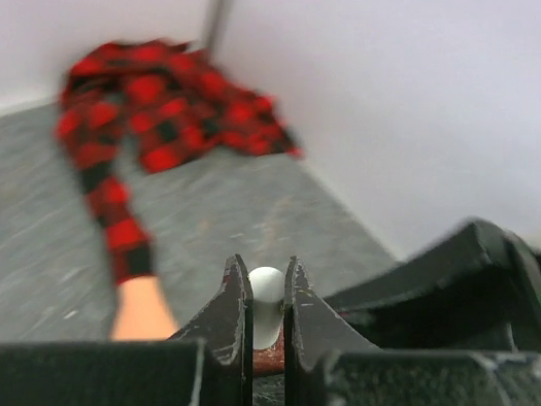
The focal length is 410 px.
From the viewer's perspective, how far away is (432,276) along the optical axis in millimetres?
144

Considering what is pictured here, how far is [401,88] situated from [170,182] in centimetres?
41.4

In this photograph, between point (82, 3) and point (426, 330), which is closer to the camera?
point (426, 330)

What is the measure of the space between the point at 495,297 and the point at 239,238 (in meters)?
0.53

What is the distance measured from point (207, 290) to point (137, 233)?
128mm

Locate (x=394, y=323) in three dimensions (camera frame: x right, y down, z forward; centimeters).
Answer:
(5.0, 4.8, 15.9)

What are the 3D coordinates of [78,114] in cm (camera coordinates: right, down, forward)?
(-28.7, -13.2, 61.2)

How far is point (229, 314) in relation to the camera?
93 millimetres

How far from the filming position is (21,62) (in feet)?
2.09

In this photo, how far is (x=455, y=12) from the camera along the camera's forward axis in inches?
22.72

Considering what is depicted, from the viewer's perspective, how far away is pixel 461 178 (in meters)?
0.67

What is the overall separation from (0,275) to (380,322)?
1.661 ft

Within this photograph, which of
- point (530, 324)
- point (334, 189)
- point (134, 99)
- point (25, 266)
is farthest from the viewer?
point (334, 189)

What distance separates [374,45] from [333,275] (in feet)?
1.28

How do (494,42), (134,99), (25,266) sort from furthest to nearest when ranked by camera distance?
(134,99) → (494,42) → (25,266)

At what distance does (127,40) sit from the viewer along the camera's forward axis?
2.472 feet

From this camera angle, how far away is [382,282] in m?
0.16

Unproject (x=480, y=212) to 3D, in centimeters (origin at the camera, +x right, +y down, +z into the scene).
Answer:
(35.3, 1.7, 66.8)

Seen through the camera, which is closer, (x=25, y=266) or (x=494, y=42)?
(x=25, y=266)

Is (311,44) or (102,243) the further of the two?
(311,44)

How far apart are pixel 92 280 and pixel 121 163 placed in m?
0.21

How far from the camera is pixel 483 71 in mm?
582

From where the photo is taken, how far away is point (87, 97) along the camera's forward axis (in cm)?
65.4
